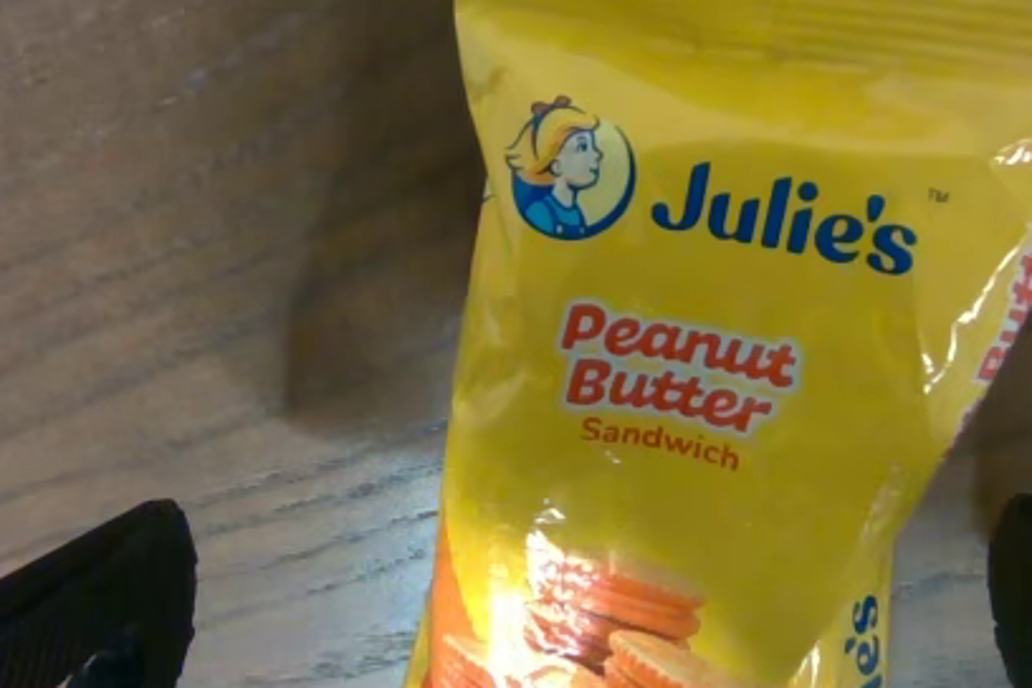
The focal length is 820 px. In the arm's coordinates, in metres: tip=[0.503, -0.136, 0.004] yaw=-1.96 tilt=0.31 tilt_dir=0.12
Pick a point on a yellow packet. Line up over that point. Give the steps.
Yellow packet: pixel (795, 115)
Where the gripper would land: (580, 563)
Error right in the picture ~ 0.022 m
Error up in the picture ~ 0.050 m
Picture right, in the arm's axes = (cos(yaw), sin(yaw)) = (cos(-1.96), sin(-1.96)) = (-0.379, -0.925)
Picture up, in the arm's axes = (-sin(yaw), cos(yaw)) = (0.925, -0.379)
Move = error right * picture right + error up * picture up = 0.022 * (-0.379, -0.925) + 0.050 * (0.925, -0.379) = (0.038, -0.039) m
New position = tip + move = (0.503, -0.136) + (0.038, -0.039) = (0.541, -0.175) m
Length of the move = sqrt(0.038**2 + (-0.039)**2) = 0.054 m
Already lined up (within 0.02 m)? 0.054 >= 0.02, so no
